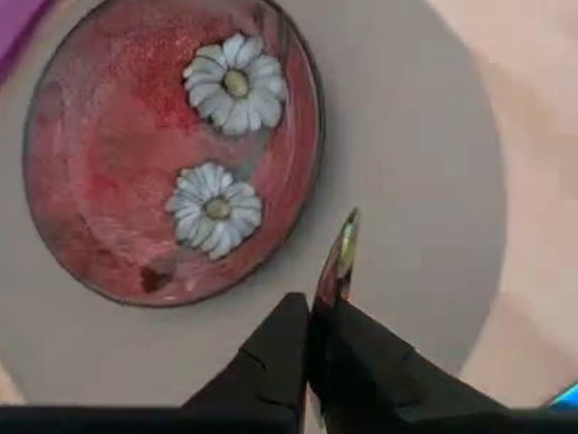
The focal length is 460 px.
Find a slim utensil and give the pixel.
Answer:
[343,259]

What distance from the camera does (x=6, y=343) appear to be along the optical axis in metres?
0.34

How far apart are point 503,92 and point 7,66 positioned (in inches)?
14.41

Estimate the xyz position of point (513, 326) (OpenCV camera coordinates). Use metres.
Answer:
(0.115, 0.056, 0.242)

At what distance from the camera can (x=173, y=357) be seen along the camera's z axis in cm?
29.5

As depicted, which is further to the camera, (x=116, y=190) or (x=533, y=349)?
(x=116, y=190)

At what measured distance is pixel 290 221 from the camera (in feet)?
0.86

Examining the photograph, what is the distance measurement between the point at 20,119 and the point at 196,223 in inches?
7.50

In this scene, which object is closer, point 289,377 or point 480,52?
point 289,377

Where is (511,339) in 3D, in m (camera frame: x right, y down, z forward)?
(0.114, 0.063, 0.242)

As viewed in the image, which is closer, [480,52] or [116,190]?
[480,52]

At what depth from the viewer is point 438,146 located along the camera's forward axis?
10.32 inches

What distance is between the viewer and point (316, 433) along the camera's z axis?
26.4 centimetres

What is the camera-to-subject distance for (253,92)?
0.941ft

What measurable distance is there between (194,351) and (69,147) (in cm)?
16.9

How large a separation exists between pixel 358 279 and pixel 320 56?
0.14m

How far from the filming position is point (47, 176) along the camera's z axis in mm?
317

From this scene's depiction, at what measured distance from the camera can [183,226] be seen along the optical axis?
29.2 centimetres
